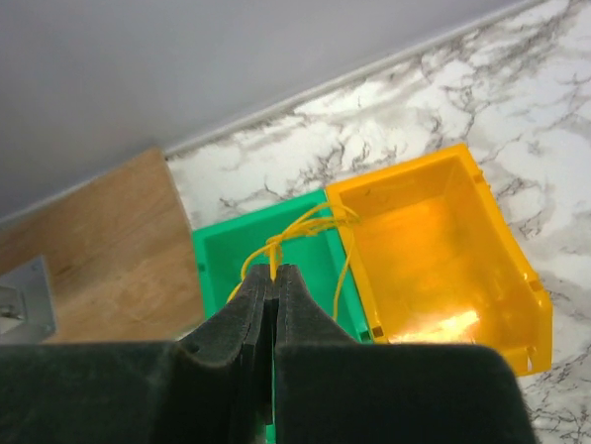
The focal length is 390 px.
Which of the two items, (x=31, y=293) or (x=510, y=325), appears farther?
(x=31, y=293)

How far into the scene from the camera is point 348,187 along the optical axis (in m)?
0.318

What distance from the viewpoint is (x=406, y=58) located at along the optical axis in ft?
1.475

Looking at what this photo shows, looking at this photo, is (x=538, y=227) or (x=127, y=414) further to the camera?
(x=538, y=227)

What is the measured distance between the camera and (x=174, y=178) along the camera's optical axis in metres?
0.459

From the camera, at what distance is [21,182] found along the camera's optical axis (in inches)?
17.97

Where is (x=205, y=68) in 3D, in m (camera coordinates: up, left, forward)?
(0.159, 0.094, 0.402)

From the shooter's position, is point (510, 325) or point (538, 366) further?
point (510, 325)

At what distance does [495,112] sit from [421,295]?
211 mm

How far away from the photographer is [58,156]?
0.441 metres

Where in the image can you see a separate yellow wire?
[305,226]

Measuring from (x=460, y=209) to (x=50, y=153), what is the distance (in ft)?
1.435

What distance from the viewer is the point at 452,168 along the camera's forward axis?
1.071 ft

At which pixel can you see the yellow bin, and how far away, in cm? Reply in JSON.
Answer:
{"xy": [419, 231], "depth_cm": 37.0}

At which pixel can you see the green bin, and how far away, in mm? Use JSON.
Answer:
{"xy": [216, 271], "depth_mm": 335}

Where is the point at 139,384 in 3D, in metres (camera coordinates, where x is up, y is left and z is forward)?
(-0.013, 0.013, 0.031)

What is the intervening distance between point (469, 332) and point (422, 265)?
0.069 metres

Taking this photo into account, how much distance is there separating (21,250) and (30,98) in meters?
0.186

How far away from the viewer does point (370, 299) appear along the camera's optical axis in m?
0.283

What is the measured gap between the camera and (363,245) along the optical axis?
37.5cm
